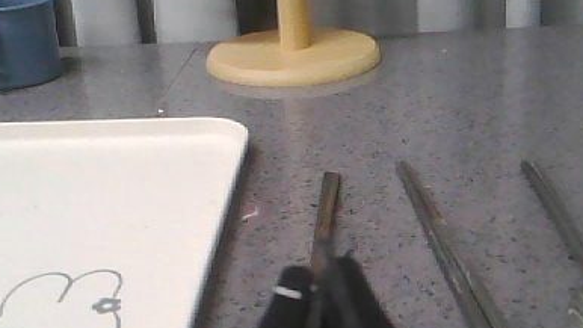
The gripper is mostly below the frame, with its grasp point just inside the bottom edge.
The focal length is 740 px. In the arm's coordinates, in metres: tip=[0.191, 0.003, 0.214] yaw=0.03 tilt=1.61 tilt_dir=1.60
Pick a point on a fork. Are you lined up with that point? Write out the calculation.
Fork: pixel (325, 209)
Where the gripper would land if lowered vertically: below the image
Offset right in the image ≈ -0.005 m
Offset up in the image ≈ 0.241 m
Image right, in the arm's axes = (cos(yaw), sin(yaw)) = (cos(0.03), sin(0.03)) = (1.000, 0.030)
Image up, in the arm's axes = (-sin(yaw), cos(yaw)) = (-0.030, 1.000)
Move = offset right · image right + offset up · image up = -0.005 · (1.000, 0.030) + 0.241 · (-0.030, 1.000) = (-0.012, 0.241) m
Target = tip + move = (0.191, 0.003) + (-0.012, 0.241) = (0.179, 0.244) m
Distance to move = √((-0.012)² + 0.241²) = 0.241 m
Lined up (within 0.02 m)? 0.241 ≥ 0.02, so no
